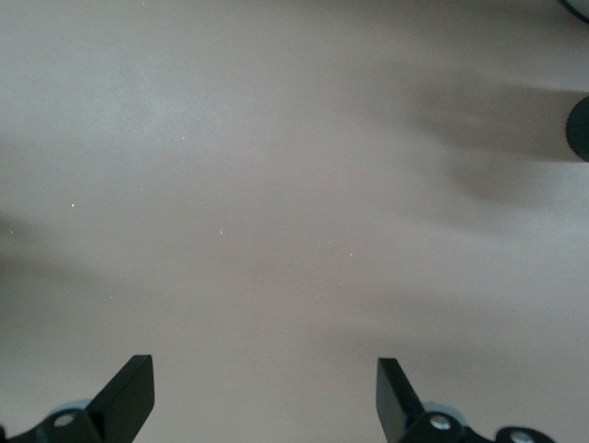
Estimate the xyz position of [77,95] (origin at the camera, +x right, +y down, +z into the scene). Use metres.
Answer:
(-0.308, -0.179, 0.539)

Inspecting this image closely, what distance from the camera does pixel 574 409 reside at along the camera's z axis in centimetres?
57.0

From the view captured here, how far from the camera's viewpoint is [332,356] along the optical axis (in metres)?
0.571

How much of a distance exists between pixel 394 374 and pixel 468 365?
0.519 metres

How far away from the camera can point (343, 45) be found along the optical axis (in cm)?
52.2

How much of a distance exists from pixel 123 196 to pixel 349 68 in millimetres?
368

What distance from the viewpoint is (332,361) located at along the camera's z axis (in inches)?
22.50

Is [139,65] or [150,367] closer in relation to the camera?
[150,367]

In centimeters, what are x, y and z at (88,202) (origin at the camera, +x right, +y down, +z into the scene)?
(-30.2, -2.7, 55.5)

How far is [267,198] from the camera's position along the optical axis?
1.797ft

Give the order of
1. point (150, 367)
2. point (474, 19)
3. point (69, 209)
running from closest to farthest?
point (150, 367), point (474, 19), point (69, 209)

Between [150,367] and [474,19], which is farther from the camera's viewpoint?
[474,19]

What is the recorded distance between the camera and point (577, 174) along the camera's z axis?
20.93 inches

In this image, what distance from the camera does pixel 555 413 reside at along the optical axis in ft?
1.875

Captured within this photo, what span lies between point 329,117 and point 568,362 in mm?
508

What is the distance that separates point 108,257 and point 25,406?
0.286 meters

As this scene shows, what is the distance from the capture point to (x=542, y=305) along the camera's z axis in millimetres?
554

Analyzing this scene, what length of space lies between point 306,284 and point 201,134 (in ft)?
0.862

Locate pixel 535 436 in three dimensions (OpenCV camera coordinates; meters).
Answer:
(0.061, 0.054, 0.094)

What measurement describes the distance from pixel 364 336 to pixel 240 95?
39.3 cm

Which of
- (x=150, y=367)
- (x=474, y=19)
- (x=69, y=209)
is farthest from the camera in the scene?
(x=69, y=209)

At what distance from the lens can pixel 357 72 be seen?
52.5 centimetres

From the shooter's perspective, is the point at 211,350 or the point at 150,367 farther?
the point at 211,350
